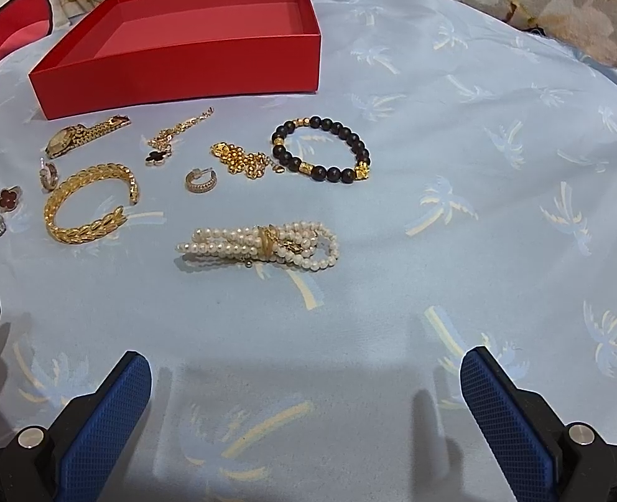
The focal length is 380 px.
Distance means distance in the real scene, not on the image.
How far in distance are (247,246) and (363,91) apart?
0.195 m

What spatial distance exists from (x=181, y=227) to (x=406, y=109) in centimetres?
19.3

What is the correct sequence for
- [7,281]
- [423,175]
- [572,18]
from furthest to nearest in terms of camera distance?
[572,18] > [423,175] > [7,281]

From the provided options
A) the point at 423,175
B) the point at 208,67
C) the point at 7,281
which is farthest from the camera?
the point at 208,67

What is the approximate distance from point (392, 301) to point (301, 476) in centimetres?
8.1

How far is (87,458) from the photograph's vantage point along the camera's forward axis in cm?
6.6

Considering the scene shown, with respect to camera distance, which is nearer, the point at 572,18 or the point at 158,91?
the point at 158,91

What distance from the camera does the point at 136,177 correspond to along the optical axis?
21.1 centimetres

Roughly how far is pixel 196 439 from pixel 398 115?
0.817 feet

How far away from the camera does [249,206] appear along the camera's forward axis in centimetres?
19.7

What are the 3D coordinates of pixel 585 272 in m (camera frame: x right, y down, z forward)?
(0.154, 0.012, 0.174)

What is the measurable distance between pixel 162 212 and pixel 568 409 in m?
0.216

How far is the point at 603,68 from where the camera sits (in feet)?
1.106

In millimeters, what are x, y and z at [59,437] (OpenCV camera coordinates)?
(-55, 41, 65)

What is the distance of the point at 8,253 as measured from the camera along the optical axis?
0.165 meters

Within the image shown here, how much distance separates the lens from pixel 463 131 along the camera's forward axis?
0.258m

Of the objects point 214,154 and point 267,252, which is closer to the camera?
point 267,252

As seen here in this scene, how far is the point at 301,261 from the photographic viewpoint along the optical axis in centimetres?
16.8

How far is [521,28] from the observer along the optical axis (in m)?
0.400

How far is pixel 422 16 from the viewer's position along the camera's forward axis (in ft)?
1.165

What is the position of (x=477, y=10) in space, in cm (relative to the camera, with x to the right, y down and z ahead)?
(20.8, -29.3, 37.1)

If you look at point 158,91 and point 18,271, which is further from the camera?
point 158,91

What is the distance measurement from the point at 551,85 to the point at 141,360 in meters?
0.404
